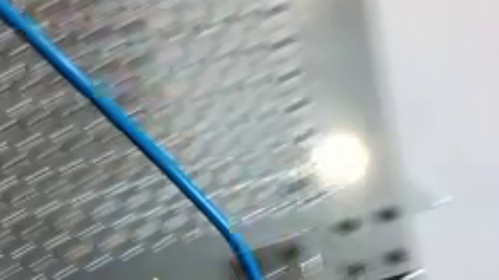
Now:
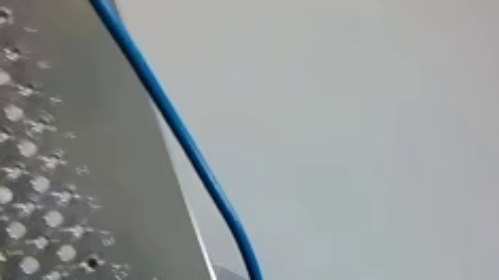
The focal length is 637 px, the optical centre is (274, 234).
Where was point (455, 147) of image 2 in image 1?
out of view
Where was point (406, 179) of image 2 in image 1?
out of view
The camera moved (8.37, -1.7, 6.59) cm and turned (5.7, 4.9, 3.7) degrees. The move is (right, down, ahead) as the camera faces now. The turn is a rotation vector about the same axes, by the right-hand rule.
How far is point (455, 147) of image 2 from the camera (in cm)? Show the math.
Match in image 1: out of view, so can't triangulate
Depth ~ 45.3 cm
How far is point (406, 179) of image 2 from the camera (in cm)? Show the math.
Match in image 1: out of view, so can't triangulate
Depth ~ 44.1 cm
